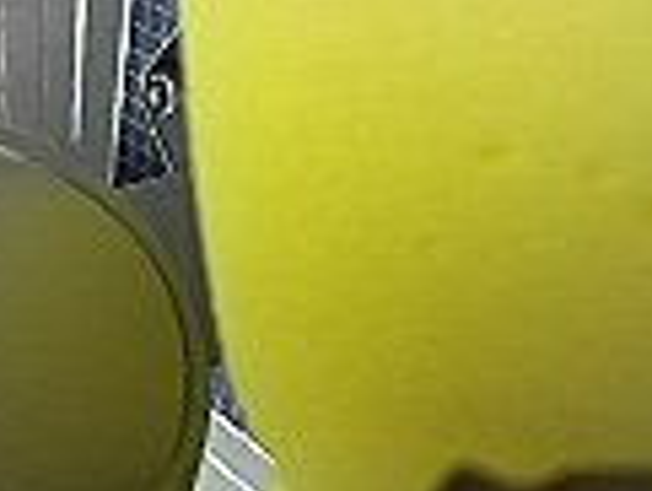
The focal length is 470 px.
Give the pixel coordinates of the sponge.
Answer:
(482,223)

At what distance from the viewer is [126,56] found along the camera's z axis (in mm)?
1070

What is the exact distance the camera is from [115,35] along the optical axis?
1.022 m

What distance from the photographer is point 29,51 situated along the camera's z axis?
862mm

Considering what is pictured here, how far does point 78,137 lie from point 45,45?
211mm

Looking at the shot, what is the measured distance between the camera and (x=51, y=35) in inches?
34.90

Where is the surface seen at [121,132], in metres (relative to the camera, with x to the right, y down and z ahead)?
(-0.504, -0.279, 1.149)

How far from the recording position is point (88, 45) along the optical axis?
0.973m

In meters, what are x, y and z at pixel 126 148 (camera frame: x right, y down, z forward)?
(-0.494, -0.240, 1.157)

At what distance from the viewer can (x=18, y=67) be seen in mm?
856

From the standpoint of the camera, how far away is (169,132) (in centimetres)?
67.1

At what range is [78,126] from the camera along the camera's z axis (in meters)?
1.034
